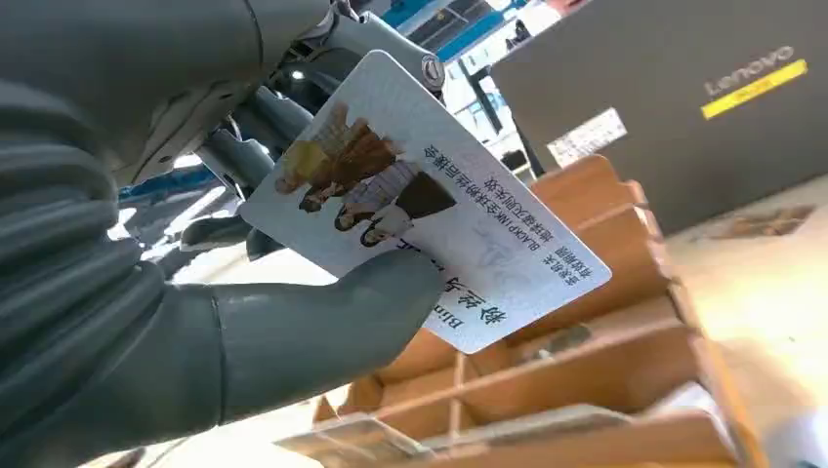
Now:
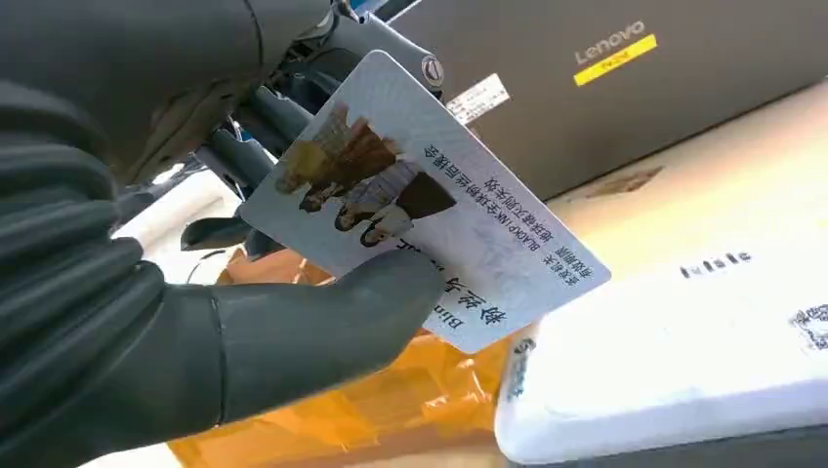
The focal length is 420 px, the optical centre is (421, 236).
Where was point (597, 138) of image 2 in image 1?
[723, 173]
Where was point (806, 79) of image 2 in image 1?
out of view
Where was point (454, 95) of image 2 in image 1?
[564, 131]
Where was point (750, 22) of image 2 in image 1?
out of view
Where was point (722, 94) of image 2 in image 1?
out of view
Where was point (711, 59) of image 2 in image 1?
out of view
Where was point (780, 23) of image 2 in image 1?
out of view
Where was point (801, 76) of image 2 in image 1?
out of view
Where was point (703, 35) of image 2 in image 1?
out of view
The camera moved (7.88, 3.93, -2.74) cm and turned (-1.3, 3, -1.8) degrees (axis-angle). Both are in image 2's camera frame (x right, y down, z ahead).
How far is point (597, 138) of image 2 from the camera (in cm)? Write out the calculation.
In image 1: (723, 173)
Lens distortion: small
With the camera's turn undone = (723, 173) rotated by (1.3, -3, 1.8) degrees = (694, 175)
Shift in x = 694 − 597 = 97 px
Pixels from centre = 694 − 421 = 273 px
Depth = (focal length × move right − pixels from centre × move ahead) ÷ shift = (420 × 7.88 − 273 × (-2.74)) ÷ 97 = (3309.6 − (-748.02)) ÷ 97 = 4057.62 ÷ 97 = 41.8 cm
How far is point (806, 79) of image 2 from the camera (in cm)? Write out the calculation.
In image 1: out of view, so can't triangulate
Depth ≈ 36.5 cm
